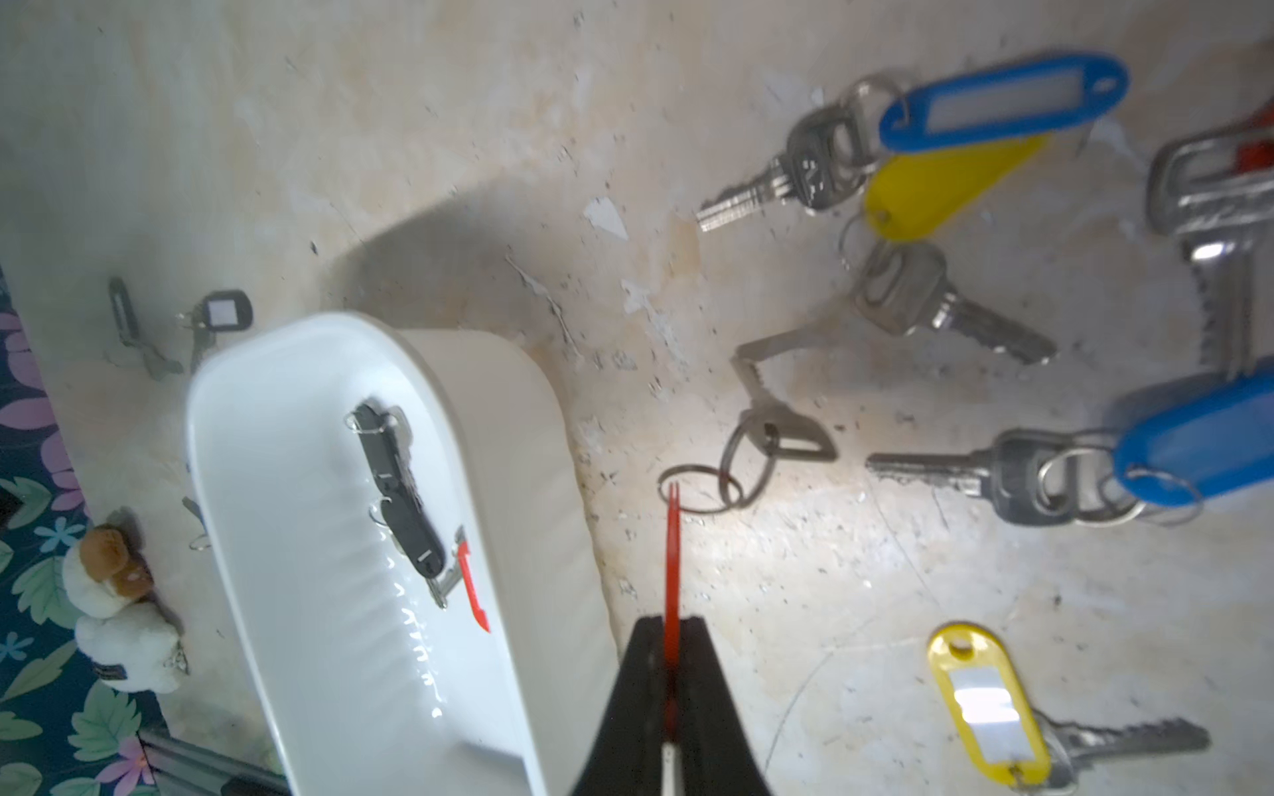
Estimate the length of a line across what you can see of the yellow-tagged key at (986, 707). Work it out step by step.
Real size: about 2.2 cm
Opposite edges: (955, 721), (1023, 691)
Apparent size = sqrt((1023 - 955)^2 + (721 - 691)^2) = 74 px
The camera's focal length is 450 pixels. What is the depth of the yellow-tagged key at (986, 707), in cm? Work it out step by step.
Depth = focal length * real size / apparent size = 450 * 2.2 / 74 = 13.4 cm
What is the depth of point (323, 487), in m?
0.215
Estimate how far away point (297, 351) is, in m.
0.157
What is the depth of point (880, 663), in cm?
15.2
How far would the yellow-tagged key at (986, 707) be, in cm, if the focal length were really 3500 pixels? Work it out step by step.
Depth = focal length * real size / apparent size = 3500 * 2.2 / 74 = 104.1 cm
